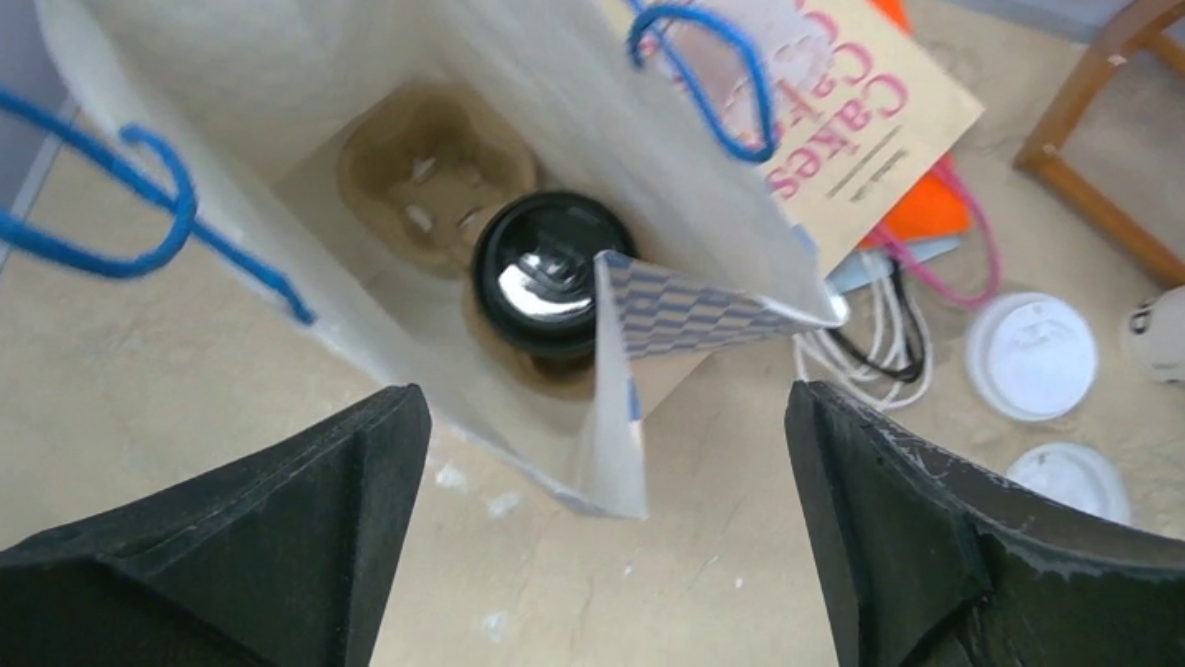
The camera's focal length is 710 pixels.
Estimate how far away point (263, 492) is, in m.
0.086
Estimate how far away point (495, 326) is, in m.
0.359
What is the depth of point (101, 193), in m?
0.442
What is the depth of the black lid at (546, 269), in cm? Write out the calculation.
Real span: about 8.5 cm
Edges: (513, 345), (579, 195)
Apparent span = sqrt((579 - 513)^2 + (345 - 195)^2) = 164 px
Distance from the camera = focal length * real span / apparent span = 710 * 8.5 / 164 = 36.8 cm
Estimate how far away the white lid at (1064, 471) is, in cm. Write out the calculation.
Real span: about 7.5 cm
Edges: (1022, 457), (1126, 494)
Apparent span = sqrt((1126 - 1022)^2 + (494 - 457)^2) = 110 px
Distance from the camera = focal length * real span / apparent span = 710 * 7.5 / 110 = 48.4 cm
